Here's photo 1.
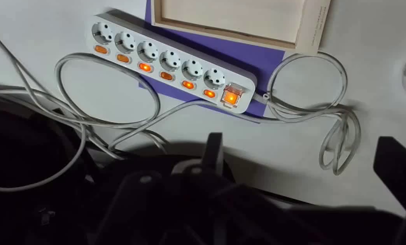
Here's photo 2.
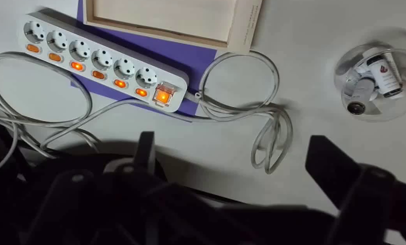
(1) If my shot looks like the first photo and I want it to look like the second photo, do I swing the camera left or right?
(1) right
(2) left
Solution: (1) right
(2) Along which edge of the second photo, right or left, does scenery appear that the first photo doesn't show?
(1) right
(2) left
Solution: (1) right
